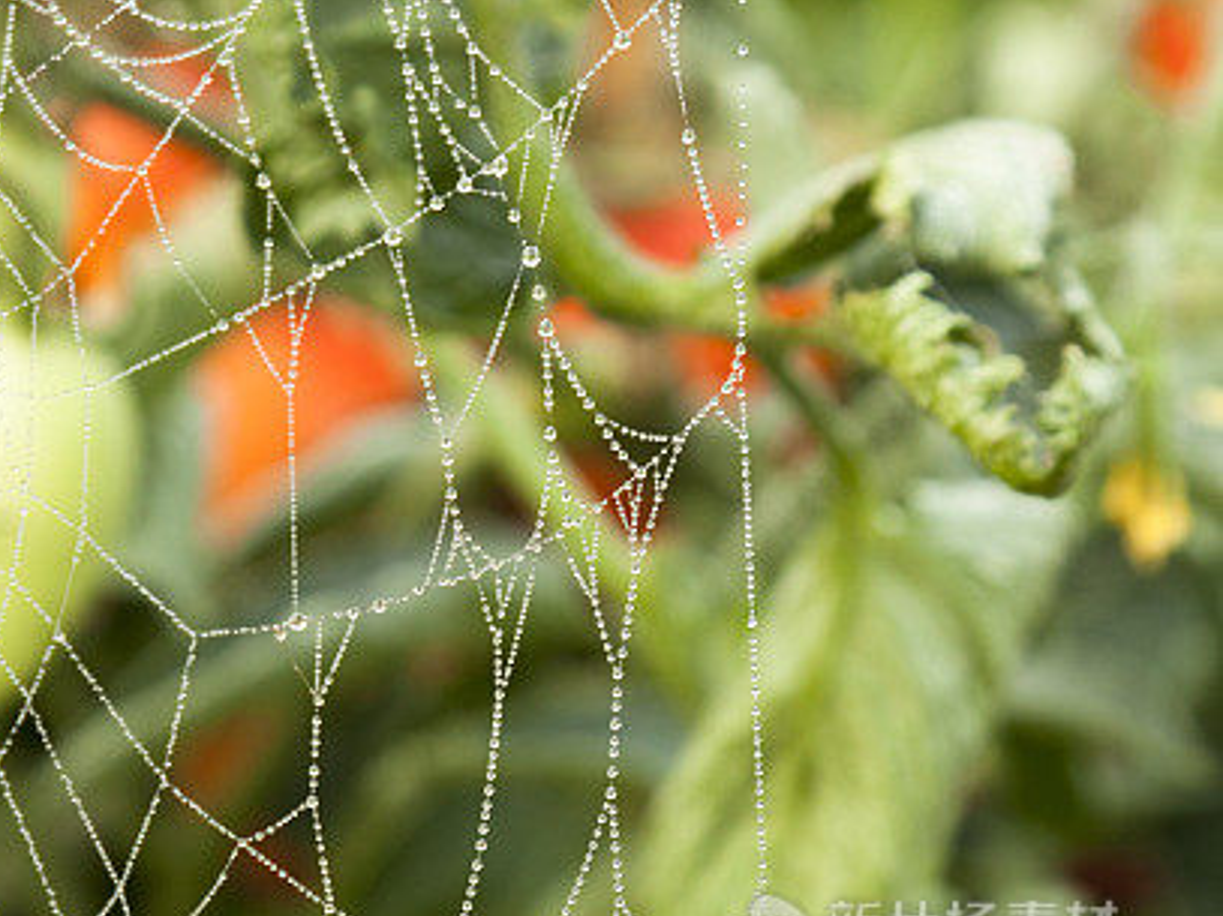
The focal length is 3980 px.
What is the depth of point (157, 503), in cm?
60.8
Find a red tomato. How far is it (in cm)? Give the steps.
Position in the image: (680, 250)
Opposite edges: (632, 208), (764, 382)
Apparent span = √((764 − 632)² + (382 − 208)²) = 218 px
Real span ≈ 3.8 cm
Distance from the camera = focal length × real span ÷ apparent span = 3980 × 3.8 ÷ 218 = 69.4 cm
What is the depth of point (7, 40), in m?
0.55
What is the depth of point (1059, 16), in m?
0.84
